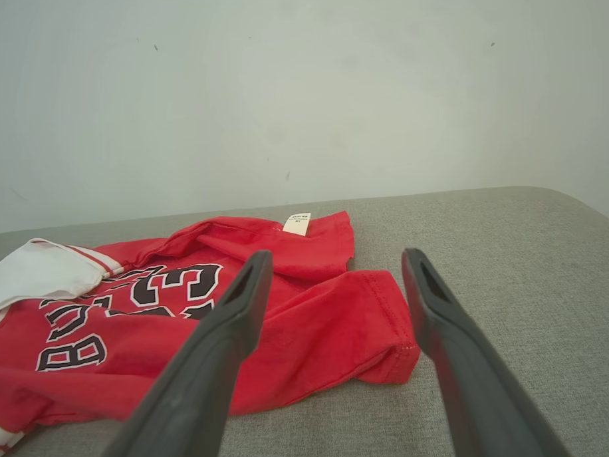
The distance from the camera to pixel (147, 212) is 690 mm.
The distance from the camera to pixel (97, 144) is 636 mm.
When pixel (124, 90) and the jersey located at (322, 319) are compared by camera distance, the farther is pixel (124, 90).
